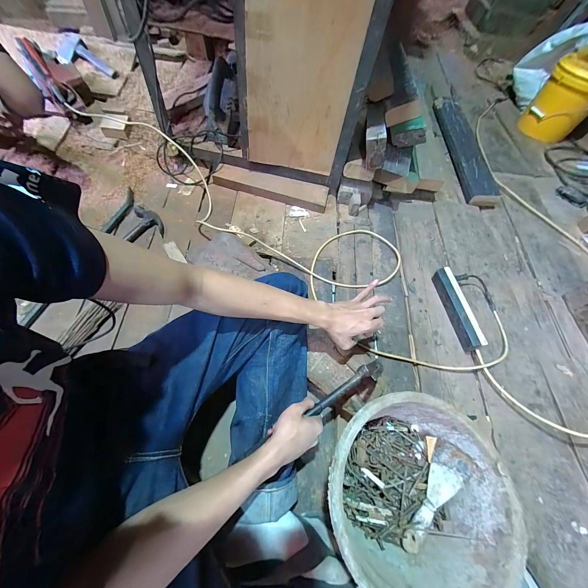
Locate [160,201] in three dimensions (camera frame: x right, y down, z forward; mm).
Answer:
(-438, -304, 838)

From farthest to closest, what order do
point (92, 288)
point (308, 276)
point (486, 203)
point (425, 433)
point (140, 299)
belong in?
1. point (486, 203)
2. point (308, 276)
3. point (425, 433)
4. point (140, 299)
5. point (92, 288)

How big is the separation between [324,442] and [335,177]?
30.95 inches

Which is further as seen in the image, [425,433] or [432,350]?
[432,350]

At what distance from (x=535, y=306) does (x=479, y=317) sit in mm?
214

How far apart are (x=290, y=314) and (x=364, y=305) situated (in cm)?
16.1

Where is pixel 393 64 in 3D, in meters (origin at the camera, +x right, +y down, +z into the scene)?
(0.384, -0.886, 0.989)

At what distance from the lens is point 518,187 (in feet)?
3.453

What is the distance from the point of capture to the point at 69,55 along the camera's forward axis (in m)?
1.072

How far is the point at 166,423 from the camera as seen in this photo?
0.406 m

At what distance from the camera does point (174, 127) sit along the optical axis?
925 millimetres

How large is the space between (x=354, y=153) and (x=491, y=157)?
0.709 meters

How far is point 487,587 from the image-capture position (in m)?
0.352

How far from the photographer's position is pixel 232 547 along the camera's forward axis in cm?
40.8

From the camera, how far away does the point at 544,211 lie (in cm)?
99.1

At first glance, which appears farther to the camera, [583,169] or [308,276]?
[583,169]

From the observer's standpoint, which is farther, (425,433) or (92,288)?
(425,433)

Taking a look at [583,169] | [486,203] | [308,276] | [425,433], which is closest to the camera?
[425,433]

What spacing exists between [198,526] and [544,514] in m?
0.716

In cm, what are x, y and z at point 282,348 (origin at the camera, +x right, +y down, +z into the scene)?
(-2.1, 10.5, 49.6)

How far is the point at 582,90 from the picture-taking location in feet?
3.479

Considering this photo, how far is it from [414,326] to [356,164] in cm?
53.6

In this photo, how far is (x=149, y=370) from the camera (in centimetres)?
43.4
